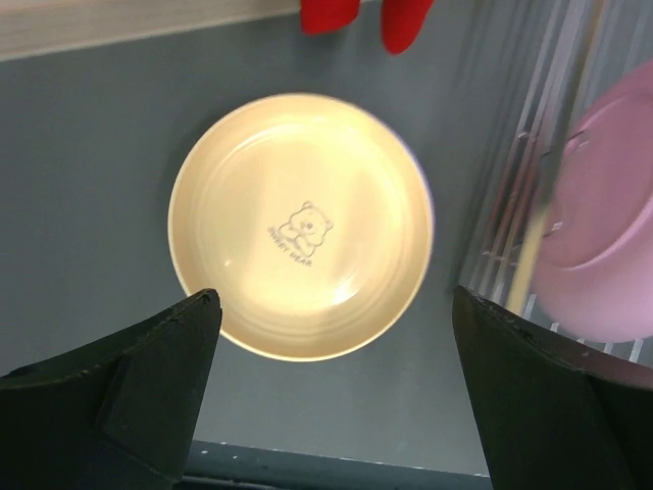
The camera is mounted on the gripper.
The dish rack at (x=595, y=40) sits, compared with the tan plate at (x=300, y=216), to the right in the photo.
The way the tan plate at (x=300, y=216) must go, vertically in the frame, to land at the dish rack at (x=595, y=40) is up.
